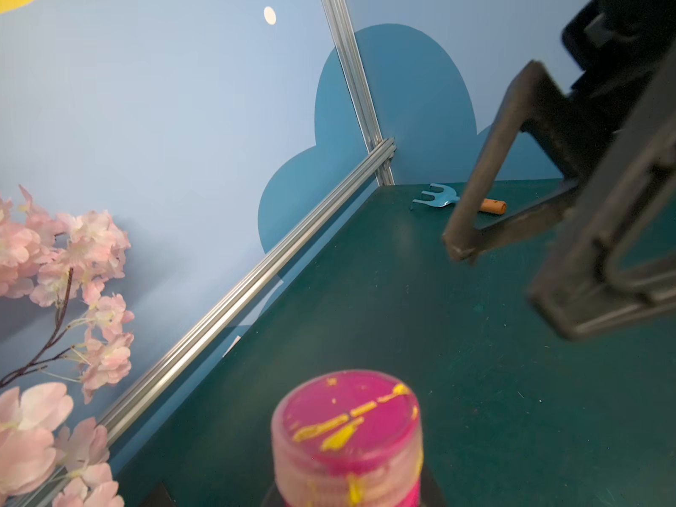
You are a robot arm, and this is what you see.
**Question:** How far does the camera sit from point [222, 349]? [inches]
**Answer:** Around 20.8 inches.

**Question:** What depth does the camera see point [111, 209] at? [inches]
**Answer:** Around 16.1 inches.

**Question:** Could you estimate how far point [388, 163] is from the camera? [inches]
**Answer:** Around 29.6 inches.

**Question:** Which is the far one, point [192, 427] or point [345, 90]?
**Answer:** Point [345, 90].

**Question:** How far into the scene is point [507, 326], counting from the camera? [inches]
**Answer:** Around 13.8 inches.

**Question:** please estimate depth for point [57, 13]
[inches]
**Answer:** Around 14.1 inches.

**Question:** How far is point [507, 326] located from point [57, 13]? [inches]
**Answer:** Around 24.9 inches.

